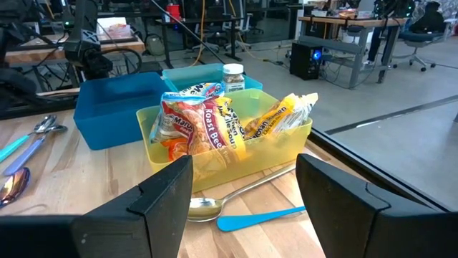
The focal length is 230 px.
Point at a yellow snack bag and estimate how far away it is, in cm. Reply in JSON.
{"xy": [285, 117], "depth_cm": 33.1}
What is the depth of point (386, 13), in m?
2.77
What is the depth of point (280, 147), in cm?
34.9
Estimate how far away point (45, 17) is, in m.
2.21
